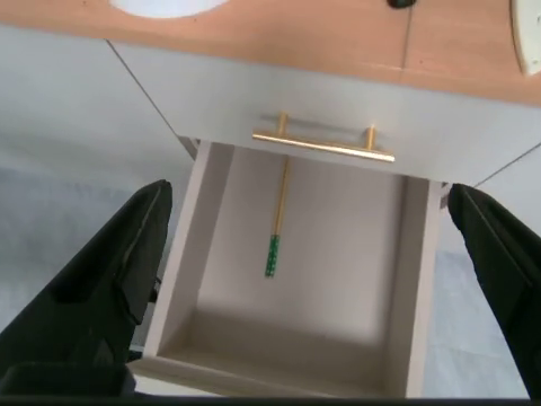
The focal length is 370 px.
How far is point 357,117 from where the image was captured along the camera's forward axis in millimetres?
378

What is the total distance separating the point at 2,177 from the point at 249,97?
1.11 metres

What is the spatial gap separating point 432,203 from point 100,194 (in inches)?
36.83

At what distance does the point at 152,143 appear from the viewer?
553mm

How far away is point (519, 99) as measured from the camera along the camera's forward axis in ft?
0.92

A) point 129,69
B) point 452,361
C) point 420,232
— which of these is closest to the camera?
point 129,69

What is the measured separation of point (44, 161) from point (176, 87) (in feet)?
1.83

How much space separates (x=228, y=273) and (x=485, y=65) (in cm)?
49.3

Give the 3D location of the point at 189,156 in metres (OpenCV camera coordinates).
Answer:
(-0.126, -0.073, 0.583)

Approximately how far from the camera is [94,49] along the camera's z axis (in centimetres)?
33.8

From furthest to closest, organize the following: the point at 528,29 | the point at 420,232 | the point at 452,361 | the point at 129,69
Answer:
the point at 452,361, the point at 420,232, the point at 129,69, the point at 528,29

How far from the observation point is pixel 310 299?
622 millimetres

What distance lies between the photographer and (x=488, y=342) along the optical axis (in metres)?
0.92

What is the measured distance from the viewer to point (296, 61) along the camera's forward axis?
289 millimetres

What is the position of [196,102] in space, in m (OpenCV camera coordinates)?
(-0.080, -0.110, 0.406)

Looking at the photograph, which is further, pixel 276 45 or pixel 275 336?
pixel 275 336

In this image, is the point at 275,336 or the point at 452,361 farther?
the point at 452,361

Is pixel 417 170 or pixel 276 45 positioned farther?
pixel 417 170

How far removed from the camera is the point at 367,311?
61.0cm

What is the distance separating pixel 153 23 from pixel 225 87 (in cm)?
9.2

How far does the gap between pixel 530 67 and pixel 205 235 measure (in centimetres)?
48.5

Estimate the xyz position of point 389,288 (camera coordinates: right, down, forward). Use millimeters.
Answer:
(204, 146, 623)

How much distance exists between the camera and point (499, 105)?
1.032 ft
